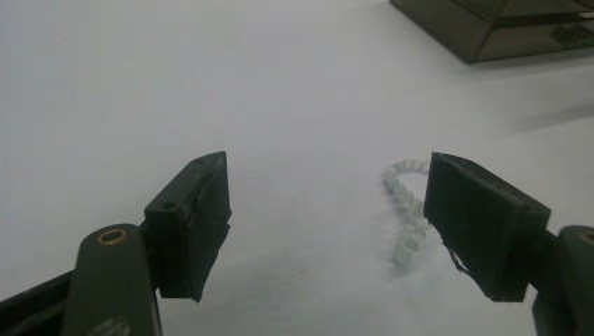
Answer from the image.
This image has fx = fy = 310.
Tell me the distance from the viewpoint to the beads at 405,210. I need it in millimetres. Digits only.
156
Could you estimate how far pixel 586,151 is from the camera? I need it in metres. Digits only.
0.20
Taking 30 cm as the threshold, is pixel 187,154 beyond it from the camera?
No.
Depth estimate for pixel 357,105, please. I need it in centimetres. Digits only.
21
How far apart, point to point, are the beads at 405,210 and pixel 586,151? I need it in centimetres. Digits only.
15
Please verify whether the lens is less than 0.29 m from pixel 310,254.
Yes.
